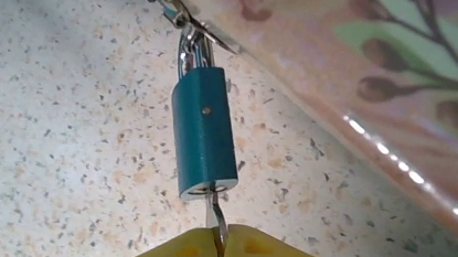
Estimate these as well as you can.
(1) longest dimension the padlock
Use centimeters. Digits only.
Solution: 3.6
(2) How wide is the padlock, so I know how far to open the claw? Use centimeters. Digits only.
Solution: 1.2
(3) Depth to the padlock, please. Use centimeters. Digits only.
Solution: 8.4
